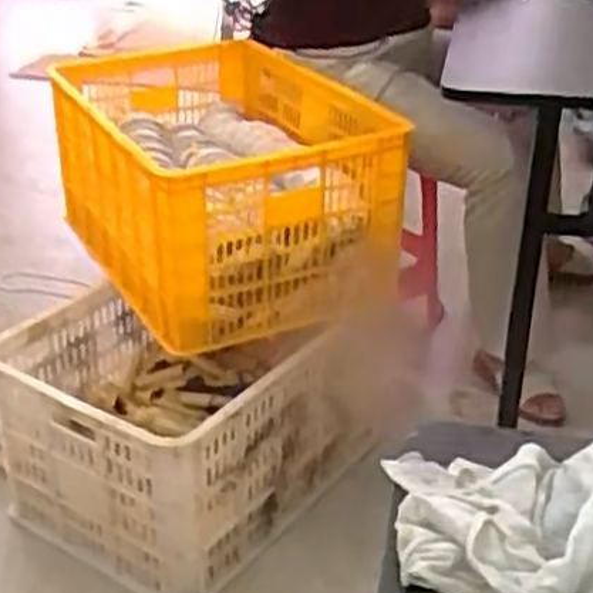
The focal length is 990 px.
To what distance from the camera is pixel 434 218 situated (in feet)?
6.569

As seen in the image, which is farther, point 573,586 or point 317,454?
point 317,454

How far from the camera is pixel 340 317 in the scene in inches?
62.84

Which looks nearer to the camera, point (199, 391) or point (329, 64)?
point (199, 391)

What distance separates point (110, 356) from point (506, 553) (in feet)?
4.331

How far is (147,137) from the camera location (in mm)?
1813

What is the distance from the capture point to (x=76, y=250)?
9.244ft

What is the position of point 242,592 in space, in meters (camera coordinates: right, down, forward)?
(-0.081, 0.446, 1.481)

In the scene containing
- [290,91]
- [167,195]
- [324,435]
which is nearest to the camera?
[167,195]

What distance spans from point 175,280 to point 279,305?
0.581 ft

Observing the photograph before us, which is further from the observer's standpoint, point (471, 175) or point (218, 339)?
point (471, 175)

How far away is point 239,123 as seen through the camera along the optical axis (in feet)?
6.021

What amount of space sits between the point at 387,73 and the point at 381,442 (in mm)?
685

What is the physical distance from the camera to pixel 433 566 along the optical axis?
49.7cm

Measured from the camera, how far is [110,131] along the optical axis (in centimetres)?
148.5

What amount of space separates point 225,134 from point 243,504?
26.85 inches

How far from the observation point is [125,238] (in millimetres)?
1536

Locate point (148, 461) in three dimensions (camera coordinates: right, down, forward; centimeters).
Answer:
(-20.2, 22.5, 133.9)

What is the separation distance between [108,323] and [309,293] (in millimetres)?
423

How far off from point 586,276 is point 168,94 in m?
1.093

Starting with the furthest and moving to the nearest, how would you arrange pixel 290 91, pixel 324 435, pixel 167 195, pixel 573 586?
pixel 290 91 → pixel 324 435 → pixel 167 195 → pixel 573 586

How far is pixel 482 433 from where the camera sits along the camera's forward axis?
606mm

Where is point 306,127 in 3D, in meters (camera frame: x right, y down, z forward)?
(0.017, -0.306, 1.813)
